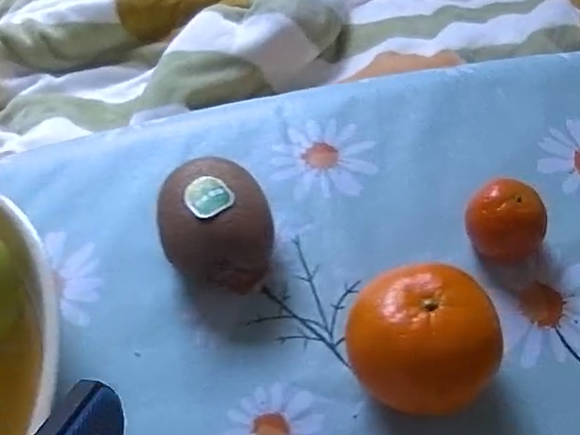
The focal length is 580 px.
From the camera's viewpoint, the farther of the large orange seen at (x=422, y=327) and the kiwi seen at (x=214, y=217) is the kiwi.
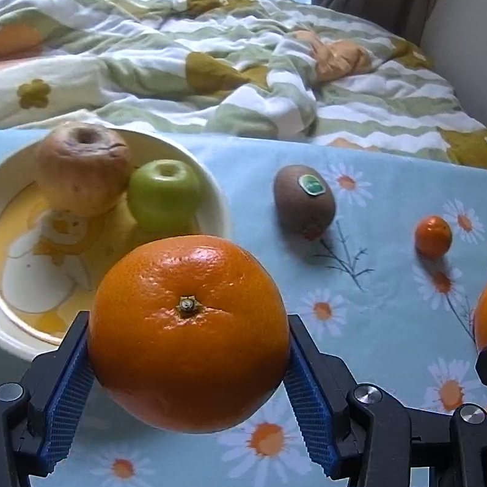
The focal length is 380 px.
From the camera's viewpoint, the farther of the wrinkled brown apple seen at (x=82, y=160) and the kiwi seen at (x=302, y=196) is the kiwi.
